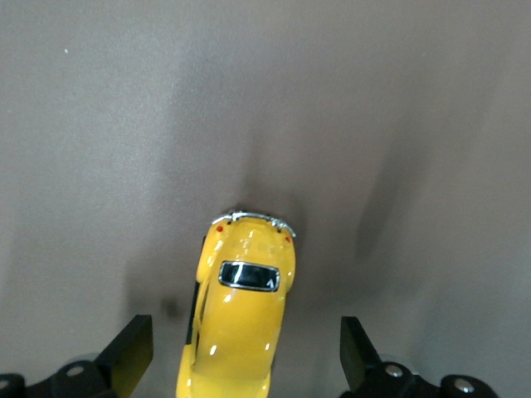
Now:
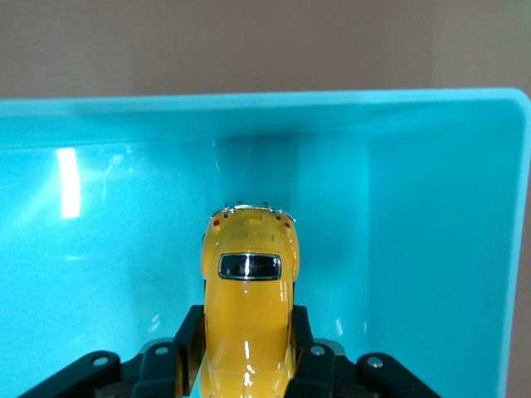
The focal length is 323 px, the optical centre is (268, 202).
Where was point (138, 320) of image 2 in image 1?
out of view
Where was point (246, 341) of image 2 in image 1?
moved
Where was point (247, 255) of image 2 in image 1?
moved
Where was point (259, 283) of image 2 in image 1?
moved
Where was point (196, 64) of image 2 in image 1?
[320, 369]
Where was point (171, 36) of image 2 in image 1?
[305, 343]
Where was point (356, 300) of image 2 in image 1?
out of view
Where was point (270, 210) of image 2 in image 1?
moved
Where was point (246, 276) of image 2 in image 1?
moved
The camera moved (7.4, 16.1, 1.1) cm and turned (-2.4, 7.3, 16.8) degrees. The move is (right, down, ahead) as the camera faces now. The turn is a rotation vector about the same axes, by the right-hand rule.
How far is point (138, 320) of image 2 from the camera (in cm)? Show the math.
In image 1: out of view, so can't triangulate
Estimated depth ≈ 20.1 cm
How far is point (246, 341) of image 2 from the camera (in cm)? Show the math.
In image 1: it moved, so can't triangulate
Estimated depth ≈ 13.6 cm
